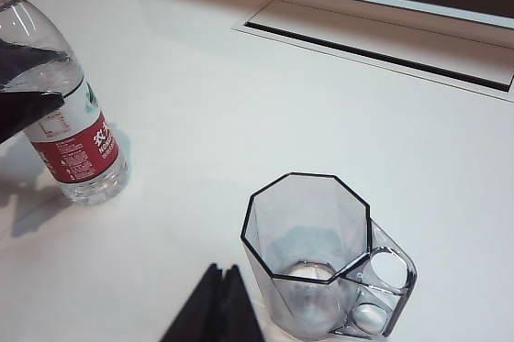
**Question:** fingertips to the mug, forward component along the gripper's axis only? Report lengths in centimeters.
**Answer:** 16.6 centimetres in the pointing direction.

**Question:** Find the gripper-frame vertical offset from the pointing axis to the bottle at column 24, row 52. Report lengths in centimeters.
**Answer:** It's 3.4 centimetres down.

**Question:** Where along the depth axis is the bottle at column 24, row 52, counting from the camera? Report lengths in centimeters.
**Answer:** The bottle sits about 30.2 centimetres away.

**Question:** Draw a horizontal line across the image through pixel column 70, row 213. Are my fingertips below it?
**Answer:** Yes.

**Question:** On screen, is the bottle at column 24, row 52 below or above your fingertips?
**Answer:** In the shot, the bottle at column 24, row 52 is above the fingertips.

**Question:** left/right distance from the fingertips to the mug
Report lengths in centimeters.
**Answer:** Maybe 5.5 centimetres to the right.

